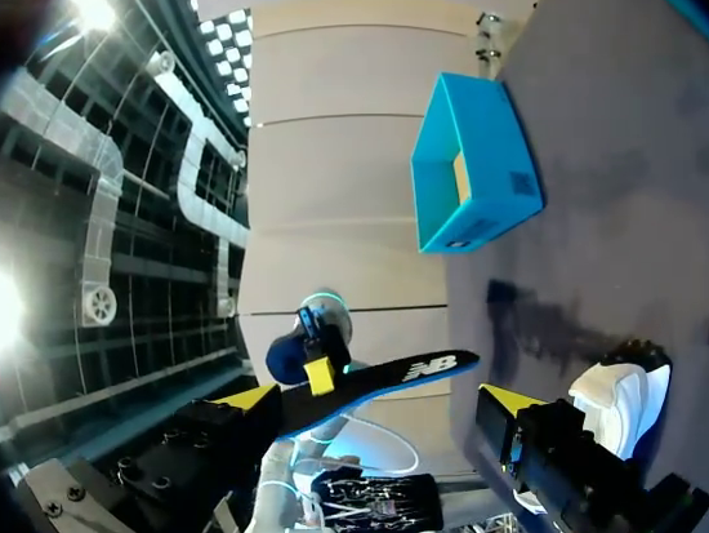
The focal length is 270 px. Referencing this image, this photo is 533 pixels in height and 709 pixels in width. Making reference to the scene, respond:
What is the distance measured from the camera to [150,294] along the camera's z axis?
3707 mm

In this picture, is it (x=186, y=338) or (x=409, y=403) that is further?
(x=186, y=338)

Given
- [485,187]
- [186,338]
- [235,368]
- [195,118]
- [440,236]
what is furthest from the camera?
[235,368]

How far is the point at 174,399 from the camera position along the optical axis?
3612 mm

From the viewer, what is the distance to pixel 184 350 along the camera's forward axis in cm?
451.5

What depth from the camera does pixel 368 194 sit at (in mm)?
1879

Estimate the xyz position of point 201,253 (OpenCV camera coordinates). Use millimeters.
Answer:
(-3232, -331, 5092)

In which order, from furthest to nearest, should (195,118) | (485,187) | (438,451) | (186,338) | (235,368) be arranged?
(235,368), (186,338), (195,118), (438,451), (485,187)

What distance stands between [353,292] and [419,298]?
1.394 feet

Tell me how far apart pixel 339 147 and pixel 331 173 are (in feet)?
0.657

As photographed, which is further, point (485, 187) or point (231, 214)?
point (231, 214)

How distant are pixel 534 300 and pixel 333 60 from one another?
204.0 centimetres

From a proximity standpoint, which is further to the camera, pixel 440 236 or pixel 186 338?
pixel 186 338

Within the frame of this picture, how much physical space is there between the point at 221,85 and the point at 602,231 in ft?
20.302

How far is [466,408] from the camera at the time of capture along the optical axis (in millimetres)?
701

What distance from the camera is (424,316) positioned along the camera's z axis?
166.4 centimetres

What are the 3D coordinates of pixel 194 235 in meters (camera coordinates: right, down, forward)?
(-3.264, -0.685, 4.807)

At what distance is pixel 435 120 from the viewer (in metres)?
0.566

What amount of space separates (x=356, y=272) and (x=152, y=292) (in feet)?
13.452

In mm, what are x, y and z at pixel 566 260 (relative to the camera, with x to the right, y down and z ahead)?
(313, -17, 314)

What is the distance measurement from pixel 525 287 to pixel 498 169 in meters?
0.224

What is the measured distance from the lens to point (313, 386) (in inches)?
9.51

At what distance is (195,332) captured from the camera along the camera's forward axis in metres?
4.875
